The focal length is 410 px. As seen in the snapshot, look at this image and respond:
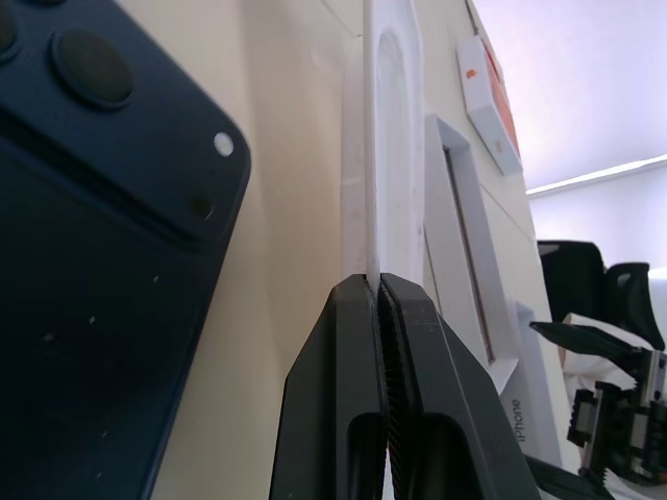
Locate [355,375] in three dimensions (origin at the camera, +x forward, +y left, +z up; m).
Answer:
(0.062, -0.003, -0.018)

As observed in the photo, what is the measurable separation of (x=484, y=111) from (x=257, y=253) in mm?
405

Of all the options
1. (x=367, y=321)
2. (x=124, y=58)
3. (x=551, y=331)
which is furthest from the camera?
(x=551, y=331)

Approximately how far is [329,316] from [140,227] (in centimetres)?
5.0

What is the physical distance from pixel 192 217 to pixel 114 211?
20mm

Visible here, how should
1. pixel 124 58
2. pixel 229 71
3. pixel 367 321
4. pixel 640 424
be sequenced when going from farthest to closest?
pixel 640 424 > pixel 229 71 > pixel 124 58 > pixel 367 321

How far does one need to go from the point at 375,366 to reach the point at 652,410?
0.821ft

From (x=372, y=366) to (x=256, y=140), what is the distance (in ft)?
0.363

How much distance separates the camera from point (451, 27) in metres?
0.503

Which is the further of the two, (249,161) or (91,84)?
(249,161)

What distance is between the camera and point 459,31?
0.535 m

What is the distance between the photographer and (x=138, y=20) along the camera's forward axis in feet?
0.393

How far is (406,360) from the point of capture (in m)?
0.066

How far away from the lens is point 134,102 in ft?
0.314

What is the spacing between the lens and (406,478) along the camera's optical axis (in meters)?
0.063

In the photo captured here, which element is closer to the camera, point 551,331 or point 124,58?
point 124,58

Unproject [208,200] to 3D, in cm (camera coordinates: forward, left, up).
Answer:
(11.1, 3.3, 1.4)

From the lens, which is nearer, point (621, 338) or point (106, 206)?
point (106, 206)

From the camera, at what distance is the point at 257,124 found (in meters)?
0.154

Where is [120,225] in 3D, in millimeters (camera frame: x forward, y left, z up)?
(90, 47, 6)

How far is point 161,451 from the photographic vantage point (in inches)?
3.52

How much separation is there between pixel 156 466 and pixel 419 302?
6.7 cm

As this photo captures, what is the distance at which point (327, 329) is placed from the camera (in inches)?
2.91
